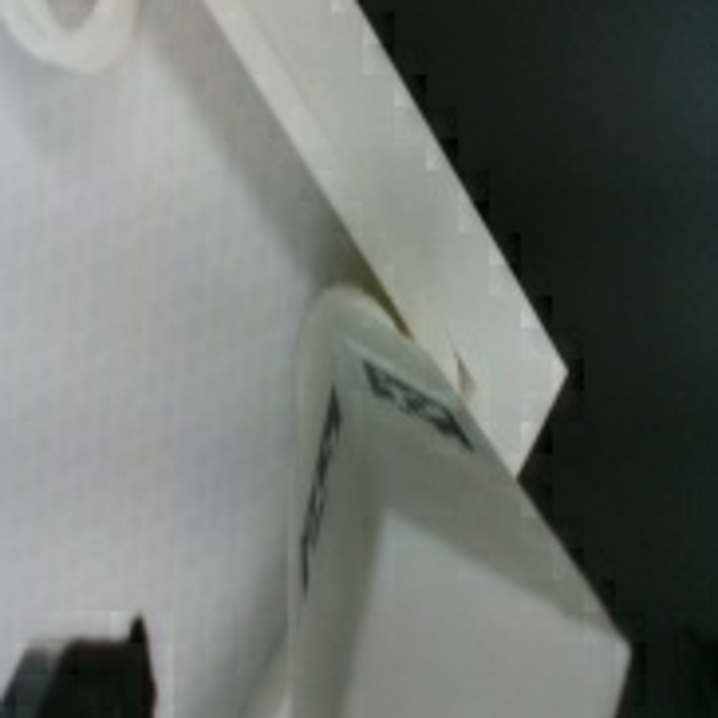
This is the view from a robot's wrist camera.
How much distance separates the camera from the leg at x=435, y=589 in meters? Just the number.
0.069
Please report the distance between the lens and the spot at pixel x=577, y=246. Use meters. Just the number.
0.211
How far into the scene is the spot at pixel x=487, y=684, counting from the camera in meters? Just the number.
0.071
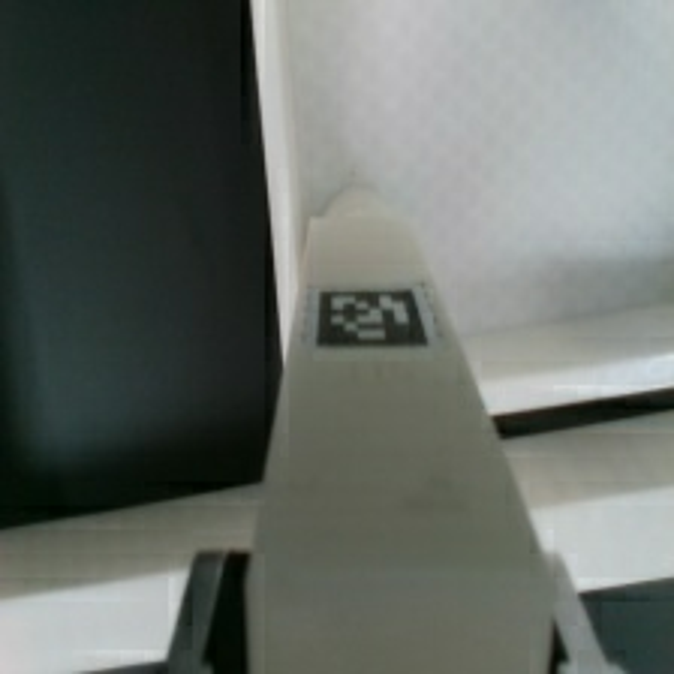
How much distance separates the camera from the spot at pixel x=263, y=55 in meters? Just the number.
0.151
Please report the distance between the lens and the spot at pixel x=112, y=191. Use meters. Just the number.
0.170
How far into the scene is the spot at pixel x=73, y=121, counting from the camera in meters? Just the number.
0.166
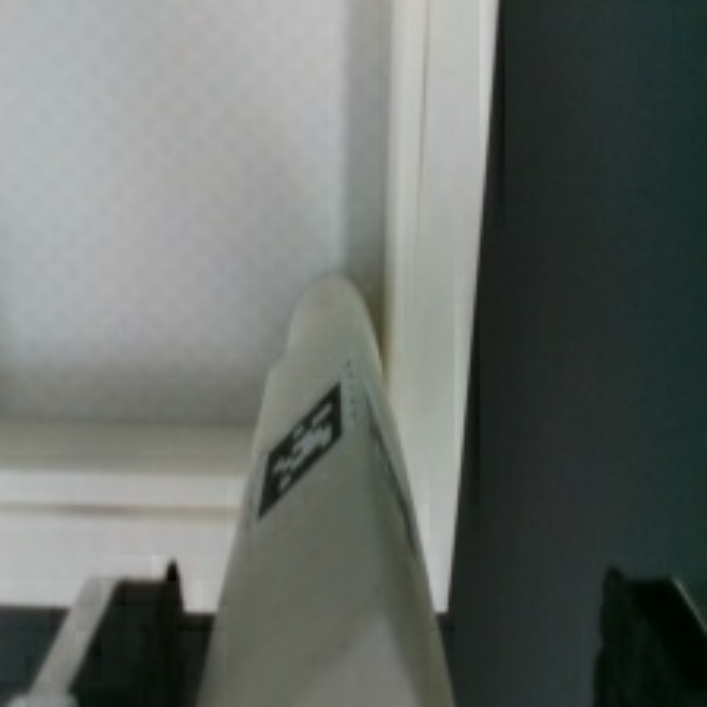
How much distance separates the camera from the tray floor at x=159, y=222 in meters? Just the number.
0.177
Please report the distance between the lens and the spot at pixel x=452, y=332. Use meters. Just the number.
0.164
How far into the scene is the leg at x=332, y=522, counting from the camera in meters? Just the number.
0.081
